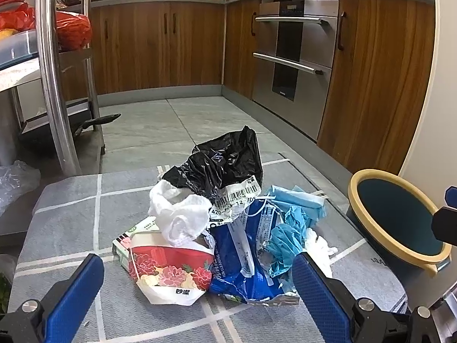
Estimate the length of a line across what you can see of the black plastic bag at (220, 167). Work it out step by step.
Real size ≈ 10.7 cm
Endpoints: (174, 186), (259, 153)
Size in pixels = √((259 − 174)² + (186 − 153)²) = 91 px
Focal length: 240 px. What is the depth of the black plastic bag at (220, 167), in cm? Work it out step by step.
Depth = focal length × real size / size in pixels = 240 × 10.7 / 91 = 28.2 cm
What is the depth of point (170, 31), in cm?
133.4
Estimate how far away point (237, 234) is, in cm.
27.8
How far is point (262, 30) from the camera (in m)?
1.012
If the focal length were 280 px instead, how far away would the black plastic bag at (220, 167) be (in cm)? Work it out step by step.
Depth = focal length × real size / size in pixels = 280 × 10.7 / 91 = 32.9 cm
